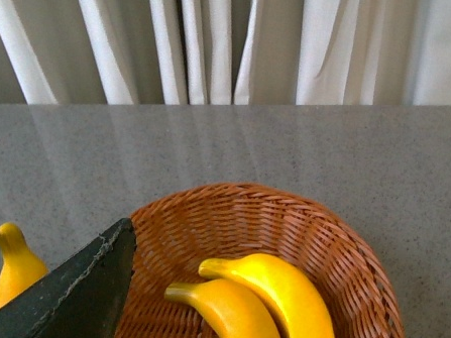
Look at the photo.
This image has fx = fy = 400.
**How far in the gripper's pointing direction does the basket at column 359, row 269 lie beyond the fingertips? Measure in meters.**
0.141 m

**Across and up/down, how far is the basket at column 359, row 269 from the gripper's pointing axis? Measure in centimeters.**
6.1 cm to the right, 16.9 cm down

